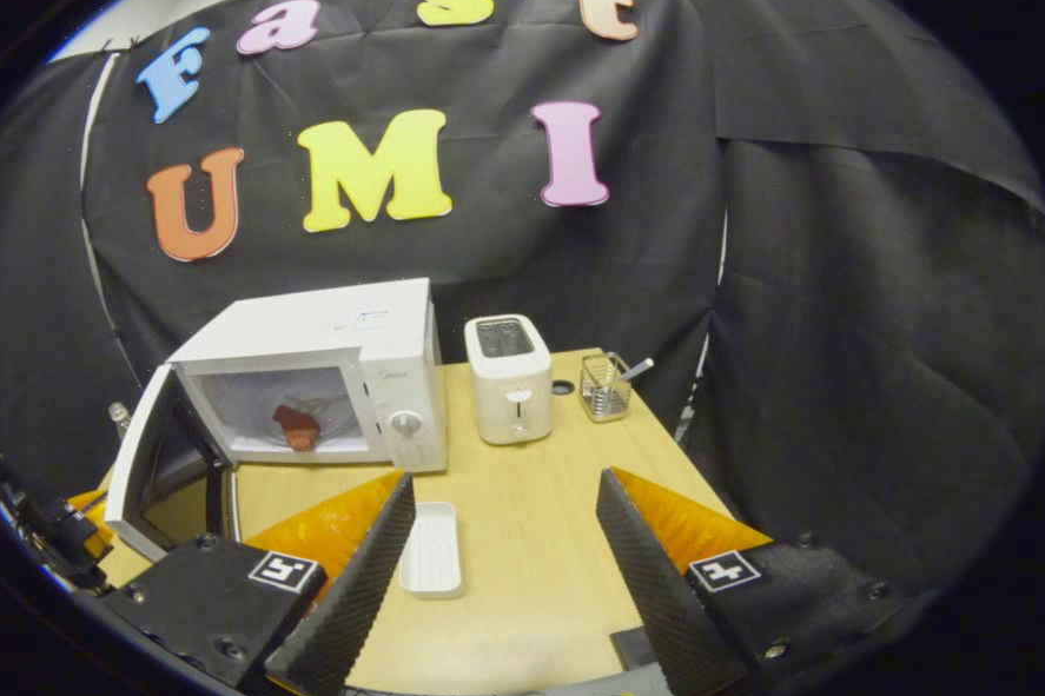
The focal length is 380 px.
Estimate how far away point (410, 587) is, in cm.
34.0
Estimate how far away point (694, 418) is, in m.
1.194
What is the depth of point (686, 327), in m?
1.024
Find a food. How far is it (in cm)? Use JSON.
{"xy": [297, 425], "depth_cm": 56.7}
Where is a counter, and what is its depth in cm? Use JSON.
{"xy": [536, 605], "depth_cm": 32.6}
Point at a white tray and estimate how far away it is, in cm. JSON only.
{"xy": [431, 549], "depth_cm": 40.1}
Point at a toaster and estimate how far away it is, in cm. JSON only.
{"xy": [508, 378], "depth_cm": 56.2}
